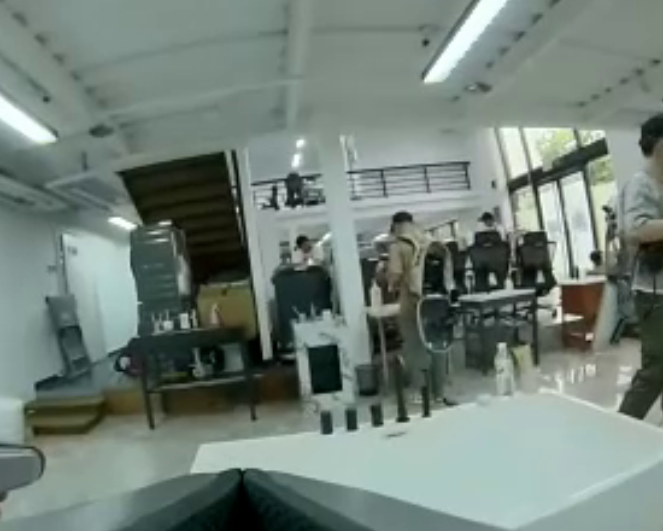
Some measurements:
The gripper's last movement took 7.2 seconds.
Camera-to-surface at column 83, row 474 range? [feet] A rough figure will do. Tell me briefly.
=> Around 6ft.
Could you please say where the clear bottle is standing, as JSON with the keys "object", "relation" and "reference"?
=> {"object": "clear bottle", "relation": "on", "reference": "white table"}
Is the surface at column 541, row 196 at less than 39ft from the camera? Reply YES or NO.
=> YES
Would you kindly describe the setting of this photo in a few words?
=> An indoor office or workshop space
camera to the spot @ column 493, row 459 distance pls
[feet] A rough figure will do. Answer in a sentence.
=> It's about 3ft away.
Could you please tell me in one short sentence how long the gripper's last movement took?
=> The gripper's last movement took 7.2 seconds.
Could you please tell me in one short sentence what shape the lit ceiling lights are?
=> The lit ceiling lights are long, straight and narrow.
